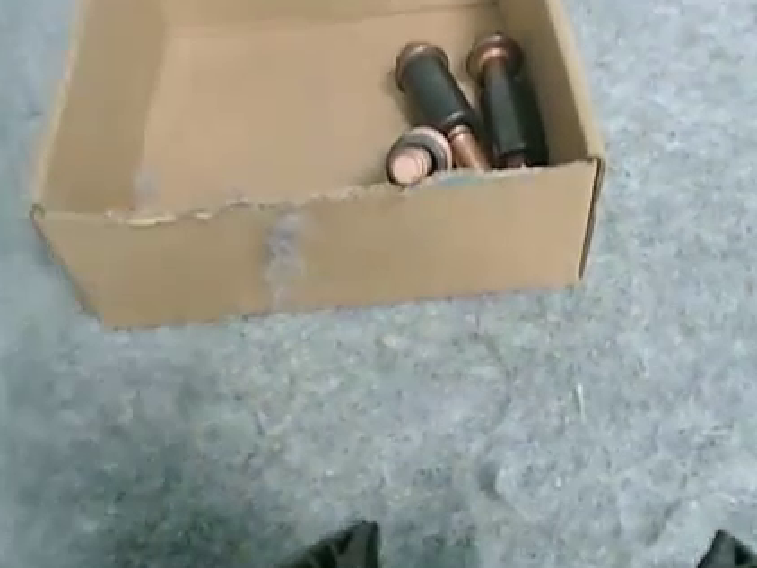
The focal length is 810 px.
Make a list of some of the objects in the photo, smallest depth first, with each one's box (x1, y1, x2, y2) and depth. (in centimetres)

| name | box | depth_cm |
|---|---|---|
| black copper cylinder | [386, 125, 454, 186] | 21.0 |
| black copper cylinder | [466, 32, 547, 168] | 27.2 |
| black copper cylinder | [395, 43, 479, 134] | 28.0 |

